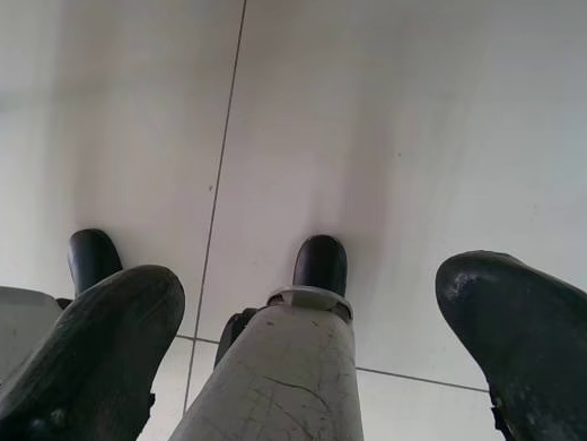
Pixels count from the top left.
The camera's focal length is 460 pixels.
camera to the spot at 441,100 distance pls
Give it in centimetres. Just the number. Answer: 62.5
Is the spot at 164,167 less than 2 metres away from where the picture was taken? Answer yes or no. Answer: Yes
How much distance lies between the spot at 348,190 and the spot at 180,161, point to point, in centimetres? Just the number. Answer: 23.8
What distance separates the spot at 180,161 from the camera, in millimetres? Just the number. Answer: 645
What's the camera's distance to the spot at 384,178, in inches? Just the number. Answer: 24.6
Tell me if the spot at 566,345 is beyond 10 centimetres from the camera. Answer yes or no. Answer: No
